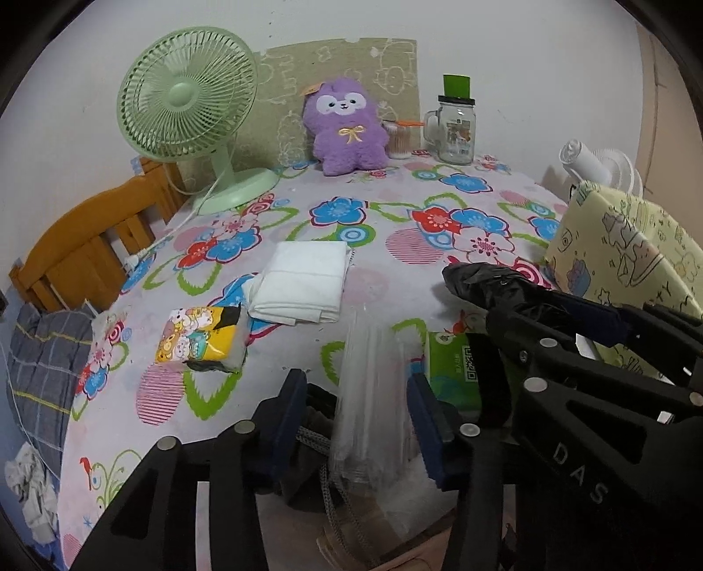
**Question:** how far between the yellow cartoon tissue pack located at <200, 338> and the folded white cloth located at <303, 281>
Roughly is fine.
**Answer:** Straight line: 9 cm.

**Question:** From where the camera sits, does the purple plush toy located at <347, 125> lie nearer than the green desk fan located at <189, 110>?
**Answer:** no

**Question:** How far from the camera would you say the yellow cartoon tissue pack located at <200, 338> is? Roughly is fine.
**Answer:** Depth: 17 cm.

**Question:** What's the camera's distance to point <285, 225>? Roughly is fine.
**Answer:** Looks like 32 cm.

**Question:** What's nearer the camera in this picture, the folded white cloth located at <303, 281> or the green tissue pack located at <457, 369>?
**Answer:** I'd say the green tissue pack.

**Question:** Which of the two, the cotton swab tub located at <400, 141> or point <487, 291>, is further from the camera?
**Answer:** The cotton swab tub located at <400, 141> is more distant.

